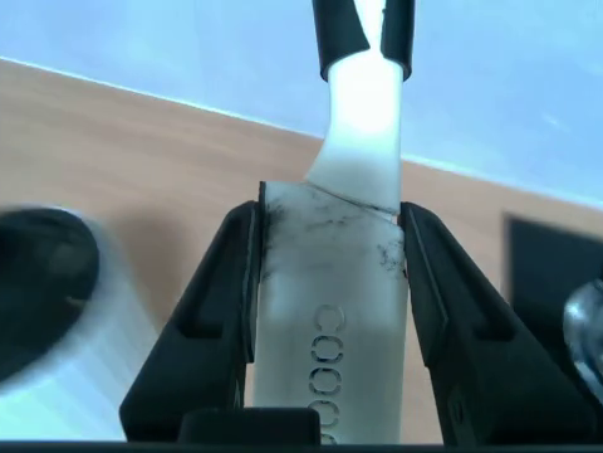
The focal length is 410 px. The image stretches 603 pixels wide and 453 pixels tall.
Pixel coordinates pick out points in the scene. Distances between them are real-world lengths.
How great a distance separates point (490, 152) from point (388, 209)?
58.5cm

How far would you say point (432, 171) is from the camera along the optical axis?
2.258 feet

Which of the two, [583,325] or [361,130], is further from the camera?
[583,325]

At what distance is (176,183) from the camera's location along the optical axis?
636mm

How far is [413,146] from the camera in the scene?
2.194 feet

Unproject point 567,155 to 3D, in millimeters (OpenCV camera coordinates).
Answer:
(388, -104, 596)

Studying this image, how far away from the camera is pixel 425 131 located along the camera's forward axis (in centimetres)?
64.3

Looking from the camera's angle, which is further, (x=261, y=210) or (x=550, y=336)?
(x=550, y=336)

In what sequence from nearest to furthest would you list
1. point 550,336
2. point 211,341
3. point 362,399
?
1. point 211,341
2. point 362,399
3. point 550,336

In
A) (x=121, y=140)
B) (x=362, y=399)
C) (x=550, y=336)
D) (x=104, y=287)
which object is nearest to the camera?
(x=362, y=399)

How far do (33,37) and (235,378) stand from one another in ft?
3.074

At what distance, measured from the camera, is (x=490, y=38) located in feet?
1.699

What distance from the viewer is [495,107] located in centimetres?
57.9

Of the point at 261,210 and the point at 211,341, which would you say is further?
the point at 261,210

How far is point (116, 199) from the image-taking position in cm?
60.7

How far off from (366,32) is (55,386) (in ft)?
0.847

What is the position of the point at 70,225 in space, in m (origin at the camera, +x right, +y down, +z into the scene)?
(-0.173, -0.001, 0.308)

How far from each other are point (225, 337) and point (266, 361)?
1.51 inches

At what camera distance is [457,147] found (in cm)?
64.5

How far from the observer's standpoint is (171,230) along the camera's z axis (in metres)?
0.573

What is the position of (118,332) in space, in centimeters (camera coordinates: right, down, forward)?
(-12.4, 7.2, 27.9)

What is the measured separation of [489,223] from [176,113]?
57.0 cm

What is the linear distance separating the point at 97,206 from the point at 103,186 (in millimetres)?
43
